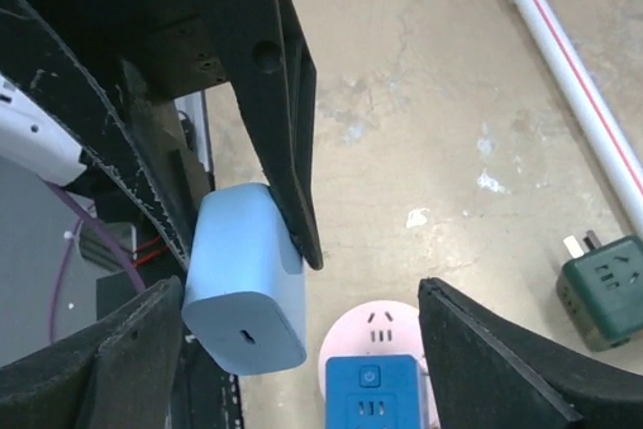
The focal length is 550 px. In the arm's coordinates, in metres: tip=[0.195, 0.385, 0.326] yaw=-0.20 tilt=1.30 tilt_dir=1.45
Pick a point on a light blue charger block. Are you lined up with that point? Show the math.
Light blue charger block: pixel (246, 289)
Where the gripper would land, going straight down: (403, 380)
Error right in the image ≈ -0.013 m
Error up in the image ≈ -0.005 m (measured in the arm's xy plane; from this camera angle, the point appears above the landing spot)
Image right, in the arm's axes = (cos(yaw), sin(yaw)) = (cos(-0.20), sin(-0.20)) = (0.980, -0.199)
Image up, in the arm's axes = (-sin(yaw), cos(yaw)) = (0.199, 0.980)
Move = error right × image right + error up × image up = -0.013 × (0.980, -0.199) + (-0.005) × (0.199, 0.980) = (-0.014, -0.002) m
Target = tip + move = (0.195, 0.385) + (-0.014, -0.002) = (0.181, 0.383) m
Length of the move = √((-0.014)² + (-0.002)²) = 0.014 m
Lined up (within 0.02 m)? 0.014 < 0.02, so yes
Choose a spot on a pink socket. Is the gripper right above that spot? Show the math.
Pink socket: pixel (376, 329)
Where the gripper would land, going straight down: (403, 380)
Error right in the image ≈ -0.023 m
Error up in the image ≈ 0.045 m
Image right, in the arm's axes = (cos(yaw), sin(yaw)) = (cos(-0.20), sin(-0.20)) = (0.980, -0.199)
Image up, in the arm's axes = (-sin(yaw), cos(yaw)) = (0.199, 0.980)
Move = error right × image right + error up × image up = -0.023 × (0.980, -0.199) + 0.045 × (0.199, 0.980) = (-0.014, 0.049) m
Target = tip + move = (0.195, 0.385) + (-0.014, 0.049) = (0.181, 0.434) m
Length of the move = √((-0.014)² + 0.049²) = 0.051 m
Lined up (within 0.02 m)? 0.051 ≥ 0.02, so no
